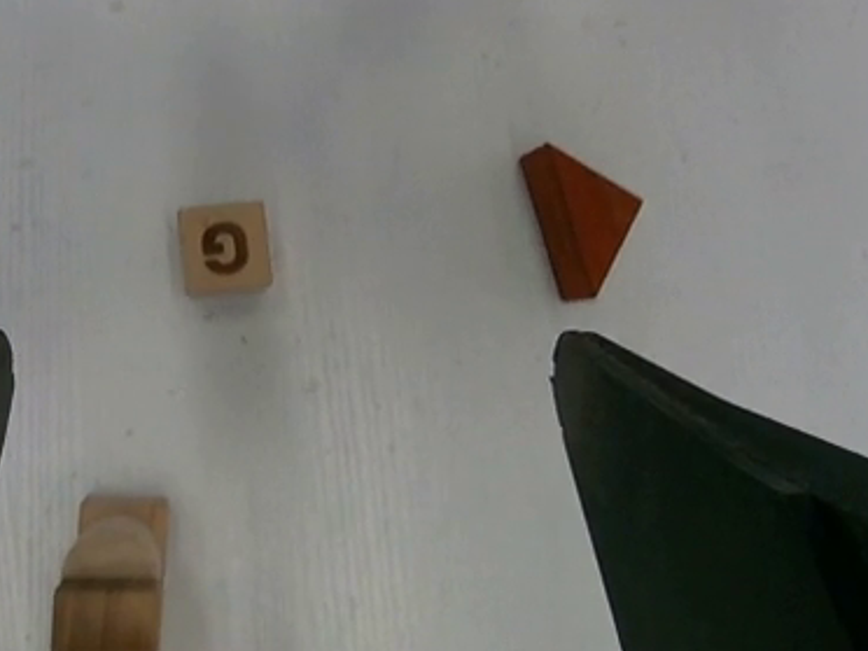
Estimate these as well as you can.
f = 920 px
The Euclidean distance from the gripper fingertips to the light wooden cube at pixel [222, 239] is 6.5 inches.
